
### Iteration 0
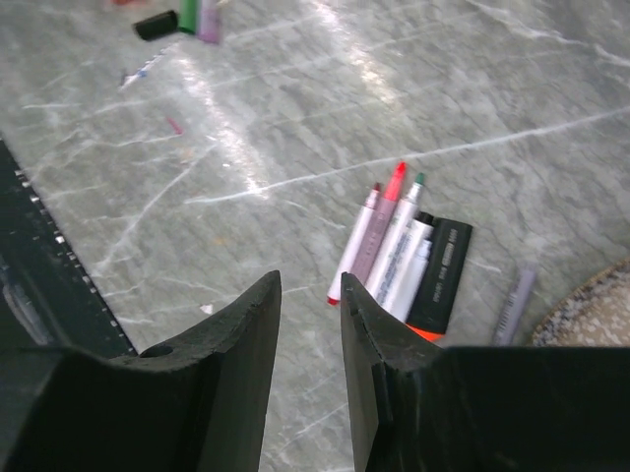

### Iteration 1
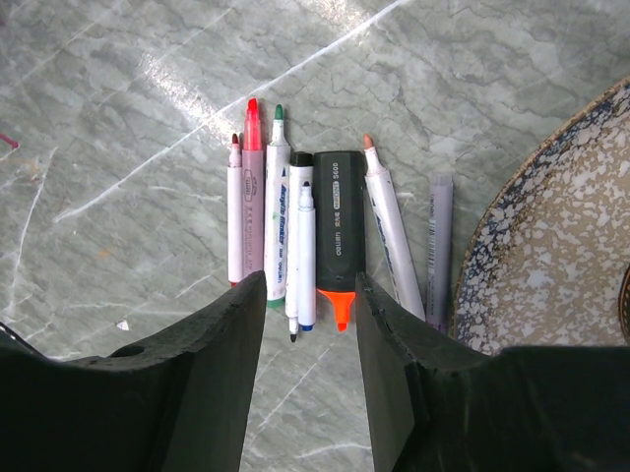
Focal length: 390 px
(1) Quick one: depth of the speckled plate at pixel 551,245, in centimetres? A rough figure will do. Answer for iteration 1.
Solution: 19 cm
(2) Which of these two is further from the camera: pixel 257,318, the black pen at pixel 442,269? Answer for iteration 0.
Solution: The black pen at pixel 442,269
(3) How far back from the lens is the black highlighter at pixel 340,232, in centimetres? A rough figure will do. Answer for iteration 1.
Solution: 20 cm
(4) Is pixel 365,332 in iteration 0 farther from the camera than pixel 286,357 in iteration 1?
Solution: No
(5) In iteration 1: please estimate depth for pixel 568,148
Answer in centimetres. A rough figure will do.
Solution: 17 cm
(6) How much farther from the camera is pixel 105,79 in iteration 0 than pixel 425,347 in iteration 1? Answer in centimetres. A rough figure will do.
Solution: 21 cm
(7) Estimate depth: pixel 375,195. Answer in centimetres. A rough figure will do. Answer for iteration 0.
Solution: 26 cm
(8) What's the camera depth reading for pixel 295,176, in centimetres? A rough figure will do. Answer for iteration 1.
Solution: 20 cm
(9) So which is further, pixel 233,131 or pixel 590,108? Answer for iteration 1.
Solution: Pixel 233,131
